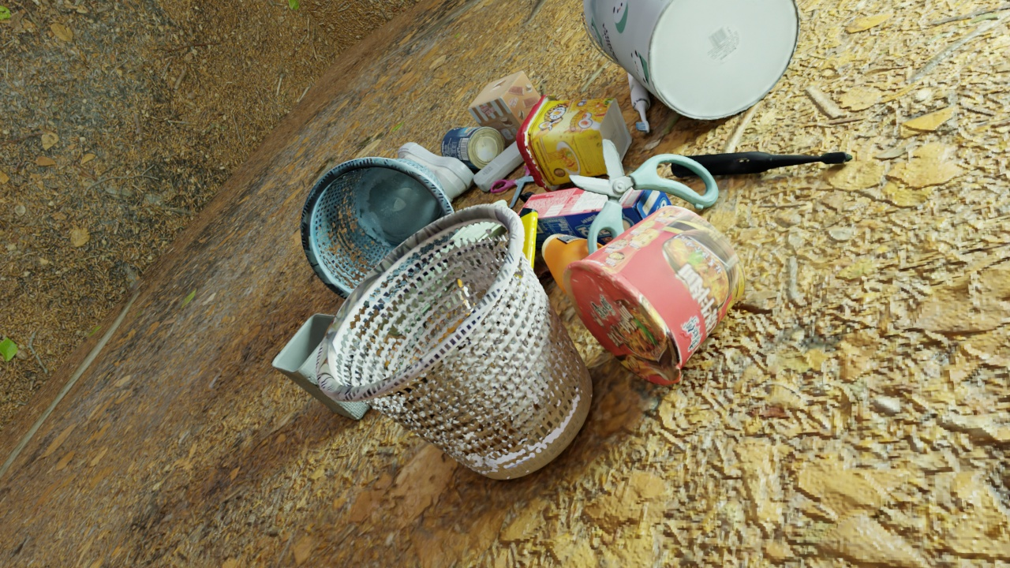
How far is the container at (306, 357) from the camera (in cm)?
93.9
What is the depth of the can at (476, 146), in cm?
128.2
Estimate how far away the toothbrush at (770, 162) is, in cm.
78.1
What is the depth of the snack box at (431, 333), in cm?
90.4
